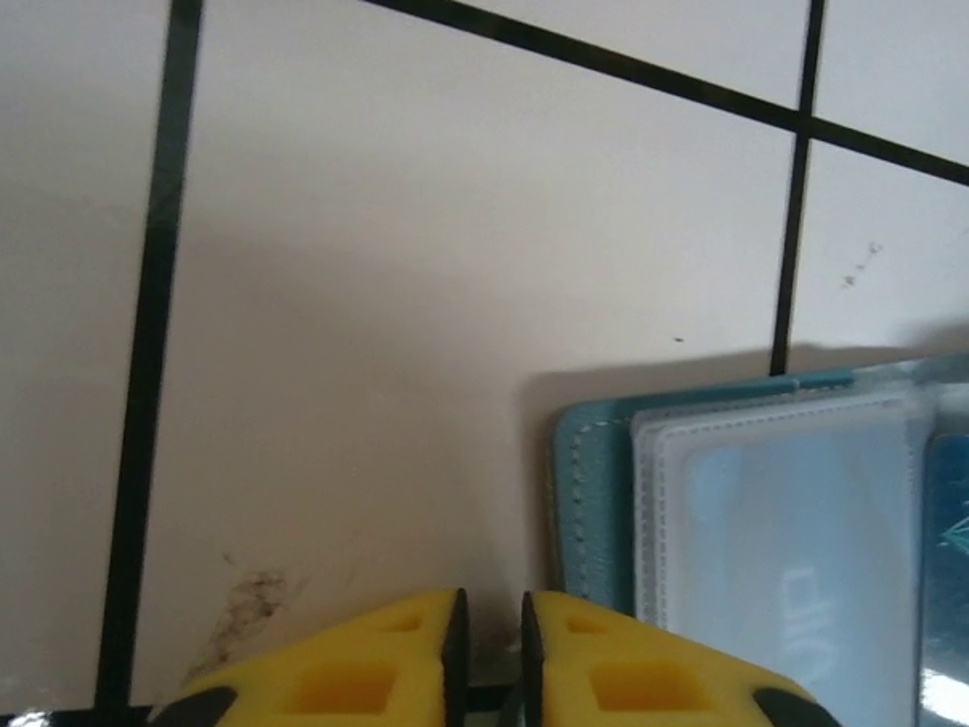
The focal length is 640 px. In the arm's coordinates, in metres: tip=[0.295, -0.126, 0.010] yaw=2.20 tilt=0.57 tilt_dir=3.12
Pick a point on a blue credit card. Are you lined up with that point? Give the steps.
Blue credit card: pixel (961, 641)
Spot straight below the gripper: (490, 615)
Offset right in the picture ~ 0.084 m
Offset up in the picture ~ -0.012 m
Picture right, in the arm's axes = (cos(yaw), sin(yaw)) = (cos(2.20), sin(2.20)) = (-0.589, 0.808)
Picture up, in the arm's axes = (-sin(yaw), cos(yaw)) = (-0.808, -0.589)
Move = offset right * picture right + offset up * picture up = 0.084 * (-0.589, 0.808) + (-0.012) * (-0.808, -0.589) = (-0.040, 0.075) m
New position = tip + move = (0.295, -0.126) + (-0.040, 0.075) = (0.255, -0.051) m
Distance to move = sqrt((-0.040)**2 + 0.075**2) = 0.085 m
Lined up (within 0.02 m)? 0.085 >= 0.02, so no
